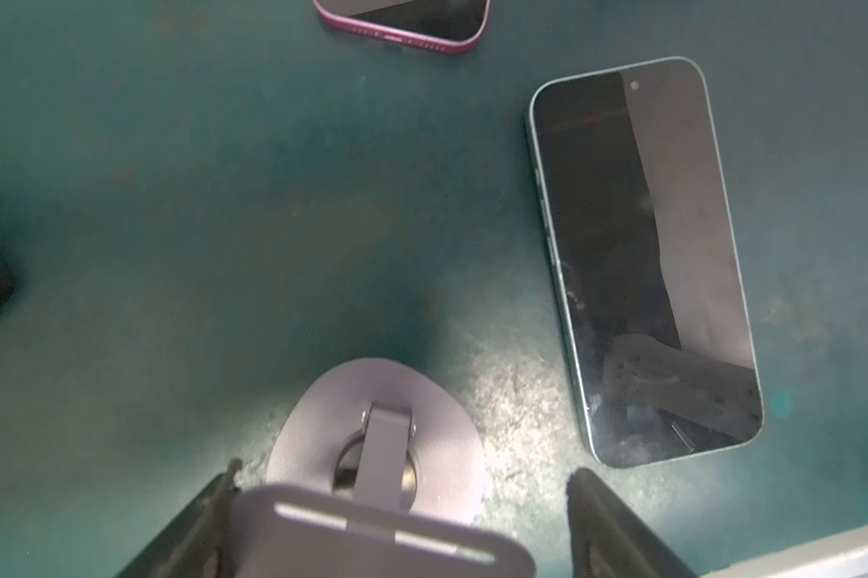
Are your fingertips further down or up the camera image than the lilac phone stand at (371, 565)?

up

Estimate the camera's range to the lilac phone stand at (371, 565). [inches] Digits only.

3.3

